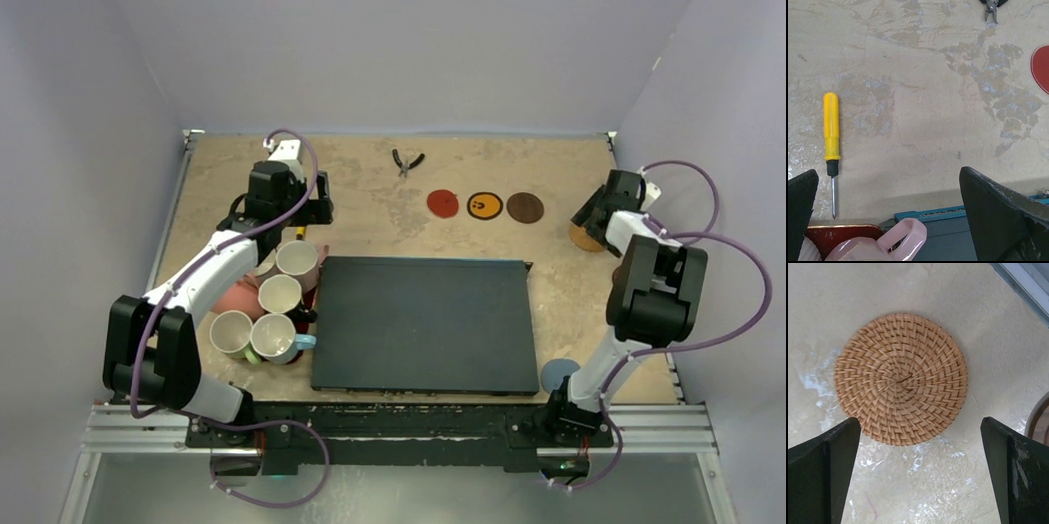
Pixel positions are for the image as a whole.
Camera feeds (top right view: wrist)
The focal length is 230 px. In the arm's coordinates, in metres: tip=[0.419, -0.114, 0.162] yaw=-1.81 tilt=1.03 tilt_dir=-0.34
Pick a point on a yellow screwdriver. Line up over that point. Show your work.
Yellow screwdriver: pixel (831, 136)
Where the gripper would land: (874, 175)
Gap right in the picture ≈ -0.053 m
Gap up in the picture ≈ 0.044 m
Picture right, in the arm's axes = (cos(yaw), sin(yaw)) = (cos(-1.81), sin(-1.81)) = (-0.237, -0.972)
Picture up, in the arm's axes = (-sin(yaw), cos(yaw)) = (0.972, -0.237)
Move = gap right × picture right + gap up × picture up = -0.053 × (-0.237, -0.972) + 0.044 × (0.972, -0.237) = (0.055, 0.041) m
New position = tip + move = (0.419, -0.114) + (0.055, 0.041) = (0.474, -0.073) m
Distance to move = √(0.055² + 0.041²) = 0.069 m
Lined up already (within 0.02 m)? 0.069 ≥ 0.02, so no
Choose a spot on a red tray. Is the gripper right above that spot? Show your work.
Red tray: pixel (842, 236)
Where the gripper would land: (874, 175)
Gap right in the picture ≈ -0.035 m
Gap up in the picture ≈ -0.067 m
Picture right, in the arm's axes = (cos(yaw), sin(yaw)) = (cos(-1.81), sin(-1.81)) = (-0.237, -0.972)
Picture up, in the arm's axes = (-sin(yaw), cos(yaw)) = (0.972, -0.237)
Move = gap right × picture right + gap up × picture up = -0.035 × (-0.237, -0.972) + (-0.067) × (0.972, -0.237) = (-0.057, 0.050) m
New position = tip + move = (0.419, -0.114) + (-0.057, 0.050) = (0.362, -0.064) m
Distance to move = √((-0.057)² + 0.050²) = 0.076 m
Lined up (within 0.02 m)? 0.076 ≥ 0.02, so no
